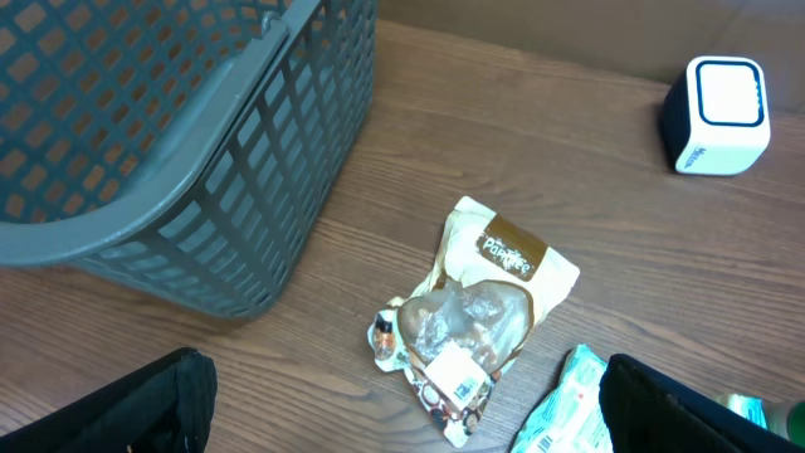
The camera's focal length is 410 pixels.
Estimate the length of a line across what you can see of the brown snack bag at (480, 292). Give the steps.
True span ~ 20.6 cm
Edge pixels: (414, 389), (522, 231)
Span in pixels = sqrt((522 - 414)**2 + (389 - 231)**2) = 191 px
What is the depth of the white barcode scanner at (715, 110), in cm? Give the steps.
True span ~ 14.0 cm
Edge pixels: (715, 57), (715, 174)
Span in pixels = 174 - 57 = 117 px
Depth = focal length * true span / span in pixels = 410 * 14.0 / 117 = 49.1 cm
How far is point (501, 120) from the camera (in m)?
0.566
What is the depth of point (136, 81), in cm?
46.5
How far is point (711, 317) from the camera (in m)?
0.430
